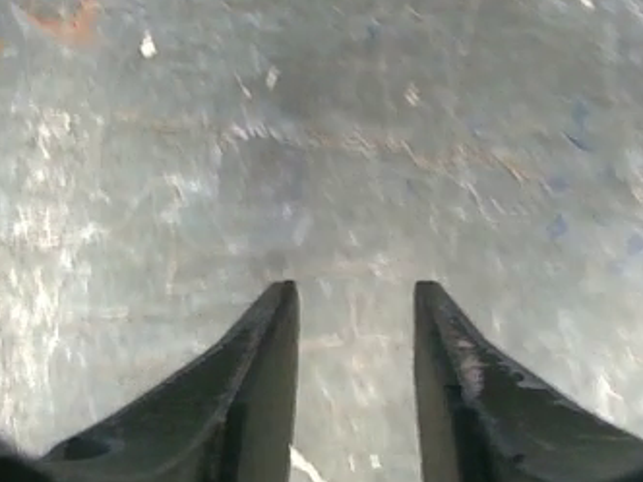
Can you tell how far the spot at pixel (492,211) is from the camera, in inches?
The distance between the lens and the spot at pixel (492,211) is 8.7 in.
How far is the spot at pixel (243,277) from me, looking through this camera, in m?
Along the camera's viewing axis, the spot at pixel (243,277) is 0.215 m out.
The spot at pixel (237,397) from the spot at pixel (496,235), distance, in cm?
From the spot at pixel (237,397) to the spot at pixel (496,235) it is 14.6 cm.
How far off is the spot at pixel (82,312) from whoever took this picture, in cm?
The spot at pixel (82,312) has a depth from the camera of 21.1 cm.
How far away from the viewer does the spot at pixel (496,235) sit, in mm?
The range from the camera to the spot at pixel (496,235) is 223 mm.
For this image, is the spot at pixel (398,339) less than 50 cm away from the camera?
Yes
